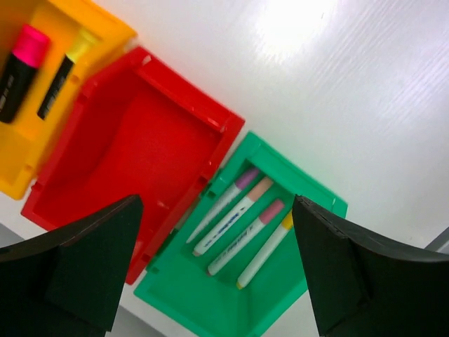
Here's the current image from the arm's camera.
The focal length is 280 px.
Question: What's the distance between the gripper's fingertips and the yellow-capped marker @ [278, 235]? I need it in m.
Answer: Estimated at 0.17 meters.

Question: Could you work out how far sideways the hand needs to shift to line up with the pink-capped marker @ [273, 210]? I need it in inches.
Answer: I'd say 2 inches to the right.

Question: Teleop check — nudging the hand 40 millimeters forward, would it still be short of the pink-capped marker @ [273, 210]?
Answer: Yes

